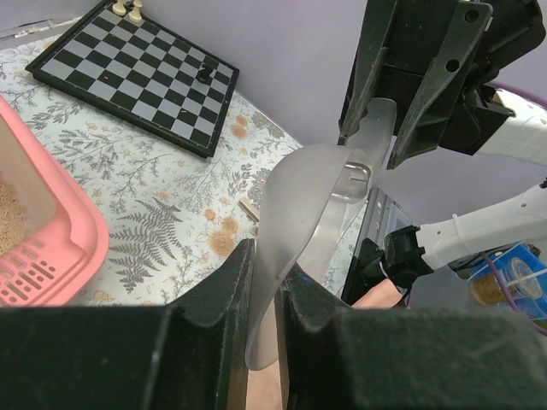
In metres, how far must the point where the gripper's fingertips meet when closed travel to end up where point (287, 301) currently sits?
0.065

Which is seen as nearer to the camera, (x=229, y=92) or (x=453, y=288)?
(x=229, y=92)

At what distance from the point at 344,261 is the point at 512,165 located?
16.93 inches

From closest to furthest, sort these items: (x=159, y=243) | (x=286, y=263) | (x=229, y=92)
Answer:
(x=286, y=263)
(x=159, y=243)
(x=229, y=92)

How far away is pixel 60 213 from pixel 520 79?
757 mm

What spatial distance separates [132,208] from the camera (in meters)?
0.498

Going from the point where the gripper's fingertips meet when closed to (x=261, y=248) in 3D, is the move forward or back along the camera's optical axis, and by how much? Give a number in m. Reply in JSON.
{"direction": "back", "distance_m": 0.030}

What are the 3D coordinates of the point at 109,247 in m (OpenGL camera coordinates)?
(-0.212, -0.053, -0.451)

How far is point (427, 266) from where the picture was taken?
558mm

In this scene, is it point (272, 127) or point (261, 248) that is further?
point (272, 127)

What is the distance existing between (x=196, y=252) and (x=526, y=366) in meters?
0.504

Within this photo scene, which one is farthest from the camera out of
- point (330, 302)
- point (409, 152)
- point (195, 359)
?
point (409, 152)

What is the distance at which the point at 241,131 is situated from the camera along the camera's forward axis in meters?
0.723

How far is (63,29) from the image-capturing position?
62.5cm

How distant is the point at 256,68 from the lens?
2.588 ft

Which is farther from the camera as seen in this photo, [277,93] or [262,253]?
[277,93]

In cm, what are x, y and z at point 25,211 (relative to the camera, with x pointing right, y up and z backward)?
(-30.3, -0.4, -41.5)

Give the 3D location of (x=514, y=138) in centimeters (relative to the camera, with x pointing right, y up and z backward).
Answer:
(27.0, 7.5, -36.0)

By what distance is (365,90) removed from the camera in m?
0.234

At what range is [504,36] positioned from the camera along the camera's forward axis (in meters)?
0.285

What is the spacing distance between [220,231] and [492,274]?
0.696 meters

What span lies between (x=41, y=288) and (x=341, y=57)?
0.669 meters

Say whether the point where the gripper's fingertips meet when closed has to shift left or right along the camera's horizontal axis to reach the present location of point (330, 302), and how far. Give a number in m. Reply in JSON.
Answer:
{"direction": "right", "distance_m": 0.017}

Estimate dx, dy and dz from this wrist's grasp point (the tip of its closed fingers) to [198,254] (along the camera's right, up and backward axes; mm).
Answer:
(-103, -54, -363)

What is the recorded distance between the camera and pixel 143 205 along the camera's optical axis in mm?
509

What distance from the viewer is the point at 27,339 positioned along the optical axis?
0.031 m

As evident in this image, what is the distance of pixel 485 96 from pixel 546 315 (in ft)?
2.238
